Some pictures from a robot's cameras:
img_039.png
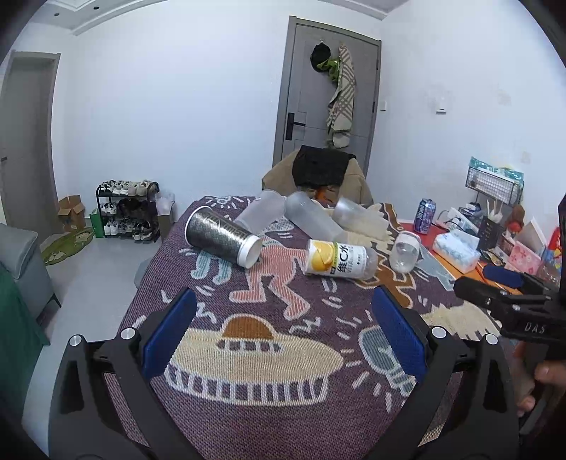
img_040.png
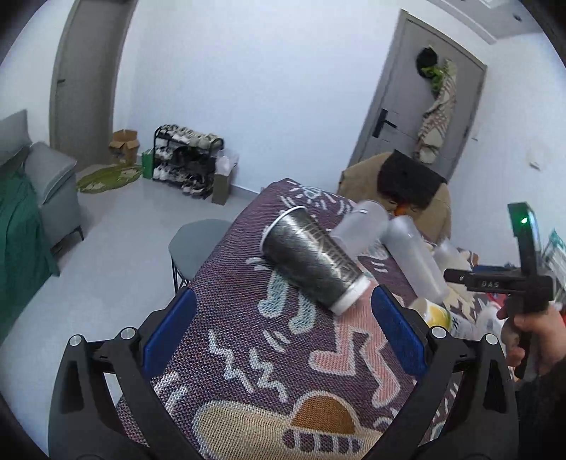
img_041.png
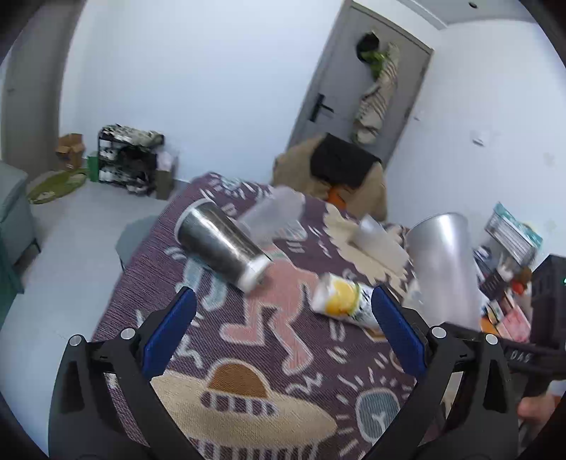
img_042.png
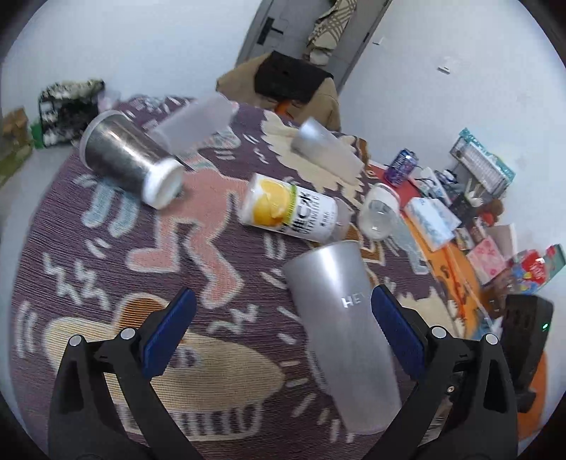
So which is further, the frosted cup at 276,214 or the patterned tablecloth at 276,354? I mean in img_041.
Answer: It would be the frosted cup.
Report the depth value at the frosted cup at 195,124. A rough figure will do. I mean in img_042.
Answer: Estimated at 1 foot.
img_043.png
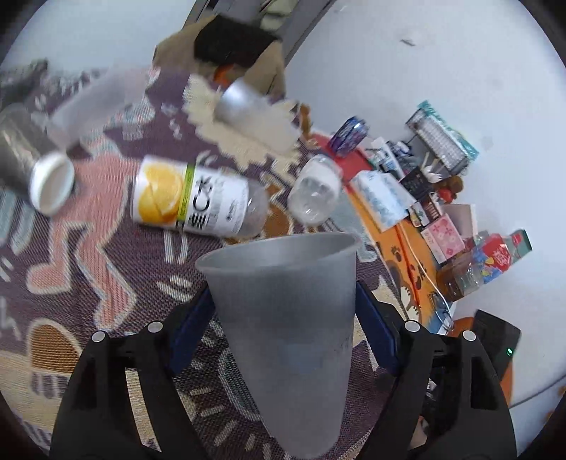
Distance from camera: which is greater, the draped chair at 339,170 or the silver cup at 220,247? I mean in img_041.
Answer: Farther: the draped chair
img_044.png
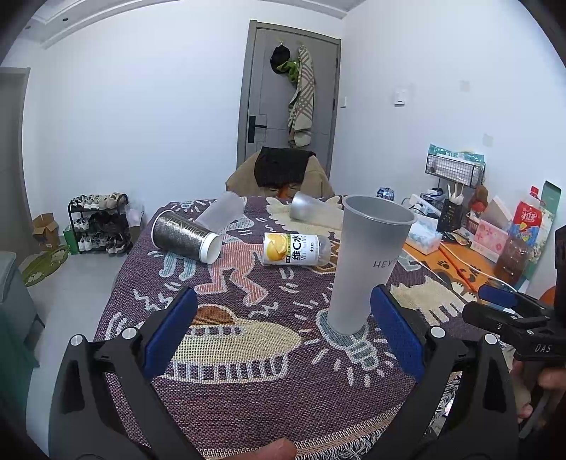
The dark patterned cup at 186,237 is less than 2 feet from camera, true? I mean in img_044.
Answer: Yes.
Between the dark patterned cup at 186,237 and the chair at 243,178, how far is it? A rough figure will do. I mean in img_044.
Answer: About 3 feet apart.
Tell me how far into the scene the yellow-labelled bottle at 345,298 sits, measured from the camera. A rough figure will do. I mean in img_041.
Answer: The camera is 1 foot from the yellow-labelled bottle at 345,298.
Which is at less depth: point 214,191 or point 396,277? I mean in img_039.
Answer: Should be point 396,277.
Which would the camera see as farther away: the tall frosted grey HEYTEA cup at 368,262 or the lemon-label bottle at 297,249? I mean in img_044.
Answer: The lemon-label bottle is the more distant one.
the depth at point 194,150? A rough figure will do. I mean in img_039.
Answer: Somewhere near 6 feet.
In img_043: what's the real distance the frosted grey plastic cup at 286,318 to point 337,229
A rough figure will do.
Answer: Best guess: 1 foot.
